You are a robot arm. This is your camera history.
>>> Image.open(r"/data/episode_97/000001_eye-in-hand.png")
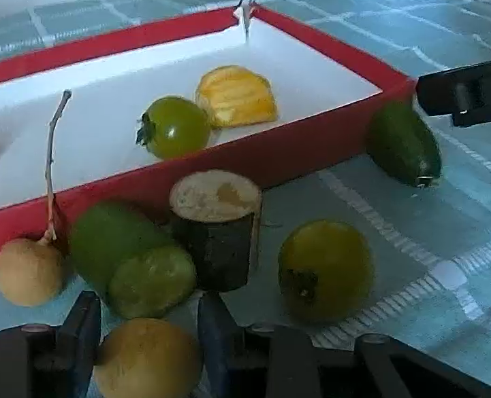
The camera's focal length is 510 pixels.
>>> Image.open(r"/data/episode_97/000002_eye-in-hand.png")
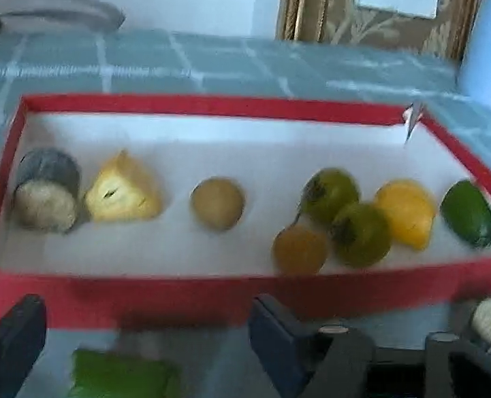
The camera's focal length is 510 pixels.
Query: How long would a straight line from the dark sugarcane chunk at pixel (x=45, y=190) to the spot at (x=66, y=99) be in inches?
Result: 4.6
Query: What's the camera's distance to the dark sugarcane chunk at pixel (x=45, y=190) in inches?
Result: 9.4
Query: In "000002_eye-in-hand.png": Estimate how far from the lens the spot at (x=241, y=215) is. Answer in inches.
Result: 11.8
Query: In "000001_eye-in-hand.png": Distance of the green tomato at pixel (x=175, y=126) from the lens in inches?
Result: 9.8
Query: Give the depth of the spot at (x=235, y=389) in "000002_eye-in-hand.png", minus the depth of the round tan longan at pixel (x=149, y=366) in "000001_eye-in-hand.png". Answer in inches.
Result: 2.7
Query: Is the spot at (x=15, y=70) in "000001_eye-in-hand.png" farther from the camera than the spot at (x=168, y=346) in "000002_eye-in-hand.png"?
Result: Yes
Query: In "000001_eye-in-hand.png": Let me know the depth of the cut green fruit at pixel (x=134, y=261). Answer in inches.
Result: 6.6
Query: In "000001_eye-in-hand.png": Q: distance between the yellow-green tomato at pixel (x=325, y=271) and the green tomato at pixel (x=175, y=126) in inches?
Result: 4.7
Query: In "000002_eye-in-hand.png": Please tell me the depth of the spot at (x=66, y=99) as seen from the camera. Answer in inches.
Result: 13.1
